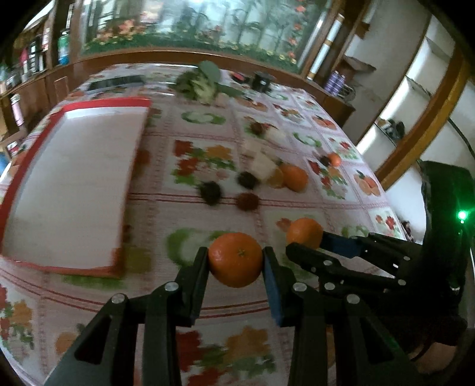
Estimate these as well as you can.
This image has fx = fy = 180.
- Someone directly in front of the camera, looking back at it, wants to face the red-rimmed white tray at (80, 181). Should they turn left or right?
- right
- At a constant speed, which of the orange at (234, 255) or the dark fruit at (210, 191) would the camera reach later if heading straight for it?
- the dark fruit
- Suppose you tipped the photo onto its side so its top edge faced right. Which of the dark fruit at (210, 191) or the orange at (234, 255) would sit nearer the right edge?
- the dark fruit
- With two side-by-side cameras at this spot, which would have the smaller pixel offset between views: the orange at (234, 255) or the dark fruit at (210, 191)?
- the dark fruit
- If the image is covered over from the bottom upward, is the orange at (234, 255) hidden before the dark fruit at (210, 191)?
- yes
